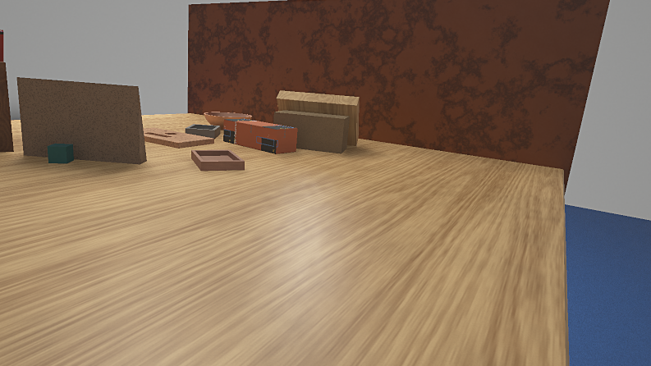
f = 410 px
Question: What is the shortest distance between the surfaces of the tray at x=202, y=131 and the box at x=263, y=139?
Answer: 1.1 inches

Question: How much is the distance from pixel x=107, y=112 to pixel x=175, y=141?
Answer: 6.2 inches

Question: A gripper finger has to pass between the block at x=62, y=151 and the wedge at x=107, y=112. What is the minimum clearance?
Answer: 0.2 inches

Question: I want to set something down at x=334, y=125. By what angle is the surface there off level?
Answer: 90°

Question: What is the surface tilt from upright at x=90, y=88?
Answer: 0°

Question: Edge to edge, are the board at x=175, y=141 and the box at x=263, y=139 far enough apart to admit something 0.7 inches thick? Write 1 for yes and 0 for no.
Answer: 1

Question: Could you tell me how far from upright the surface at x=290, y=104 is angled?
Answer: 35°

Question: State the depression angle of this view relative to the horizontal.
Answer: 14°

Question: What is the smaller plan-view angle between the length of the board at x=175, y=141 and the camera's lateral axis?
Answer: 28°

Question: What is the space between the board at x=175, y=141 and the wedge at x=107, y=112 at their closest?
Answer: 4.4 inches

